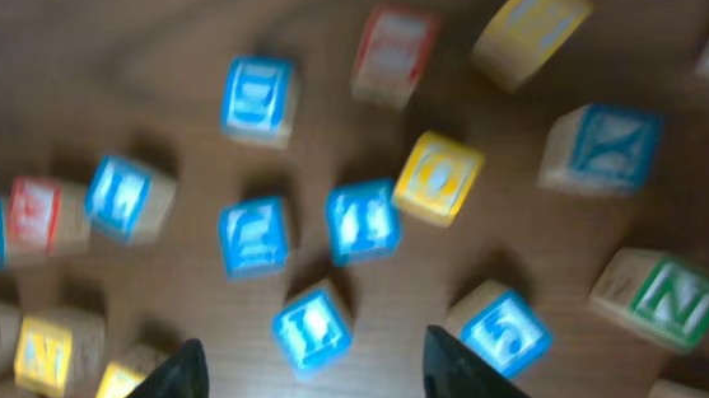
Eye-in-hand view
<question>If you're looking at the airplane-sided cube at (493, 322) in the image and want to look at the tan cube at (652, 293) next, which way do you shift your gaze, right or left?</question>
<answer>Right.</answer>
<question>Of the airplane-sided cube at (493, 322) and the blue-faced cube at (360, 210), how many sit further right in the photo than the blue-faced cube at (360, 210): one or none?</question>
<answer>One.</answer>
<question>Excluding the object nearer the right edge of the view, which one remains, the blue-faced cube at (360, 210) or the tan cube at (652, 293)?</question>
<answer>The blue-faced cube.</answer>
